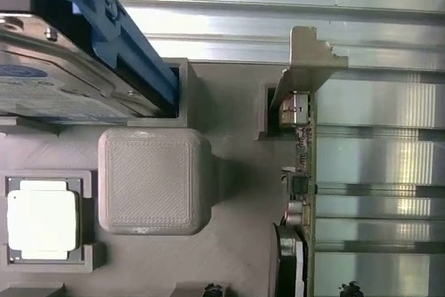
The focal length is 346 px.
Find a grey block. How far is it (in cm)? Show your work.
Position in the image: (155, 180)
Edges: (98, 181), (211, 181)
Size in the image = 211 - 98 = 113 px
Real size ≈ 3.0 cm
Depth = focal length * real size / size in the image = 346 * 3.0 / 113 = 9.2 cm
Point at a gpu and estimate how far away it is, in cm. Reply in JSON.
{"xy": [298, 199], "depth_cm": 16.6}
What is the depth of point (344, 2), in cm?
23.2
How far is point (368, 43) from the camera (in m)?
0.234
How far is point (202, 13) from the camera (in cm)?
23.0
